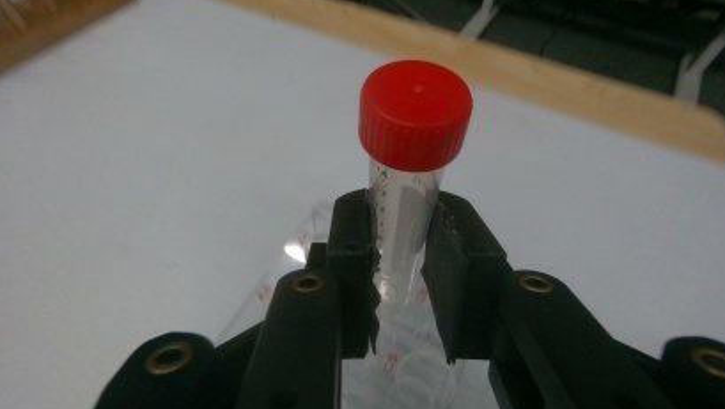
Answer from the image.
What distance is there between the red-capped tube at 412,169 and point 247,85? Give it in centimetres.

approximately 27.8 cm

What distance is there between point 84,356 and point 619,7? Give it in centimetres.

approximately 207.4 cm

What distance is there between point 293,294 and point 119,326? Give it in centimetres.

approximately 17.4 cm

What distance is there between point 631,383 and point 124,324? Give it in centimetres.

approximately 21.6 cm

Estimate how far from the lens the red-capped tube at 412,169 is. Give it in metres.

approximately 0.065 m

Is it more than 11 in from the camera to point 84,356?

no

